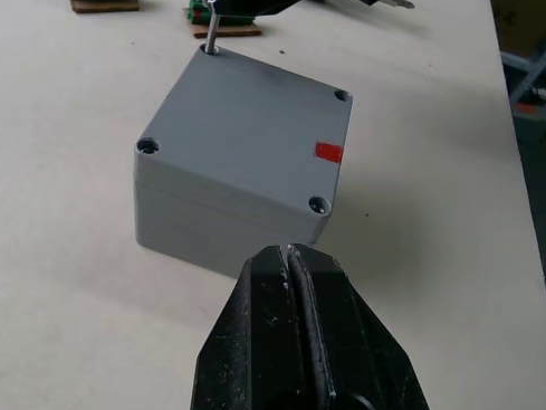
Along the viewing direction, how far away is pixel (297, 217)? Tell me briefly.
The depth is 15.4 cm.

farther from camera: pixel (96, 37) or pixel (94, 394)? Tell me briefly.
Pixel (96, 37) is farther.

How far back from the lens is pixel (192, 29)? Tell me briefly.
Close to 29.4 cm.

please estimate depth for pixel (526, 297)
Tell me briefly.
The depth is 22.7 cm.

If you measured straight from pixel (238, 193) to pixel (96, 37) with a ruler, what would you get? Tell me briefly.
Looks like 18.2 cm.

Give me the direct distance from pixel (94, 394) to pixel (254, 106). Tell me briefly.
roughly 12.3 cm

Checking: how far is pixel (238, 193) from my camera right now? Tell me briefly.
15.2 cm or so.

